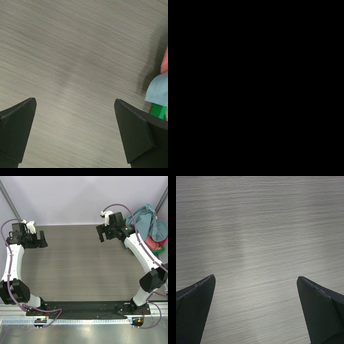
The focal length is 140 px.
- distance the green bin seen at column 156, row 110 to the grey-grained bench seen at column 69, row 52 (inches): 11.4
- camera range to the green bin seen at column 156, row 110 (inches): 15.1
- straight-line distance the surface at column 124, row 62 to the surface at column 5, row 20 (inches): 14.1
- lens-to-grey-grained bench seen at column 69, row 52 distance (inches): 15.3
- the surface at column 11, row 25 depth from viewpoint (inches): 14.5
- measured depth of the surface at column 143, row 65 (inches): 16.2
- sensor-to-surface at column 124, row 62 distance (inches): 16.0
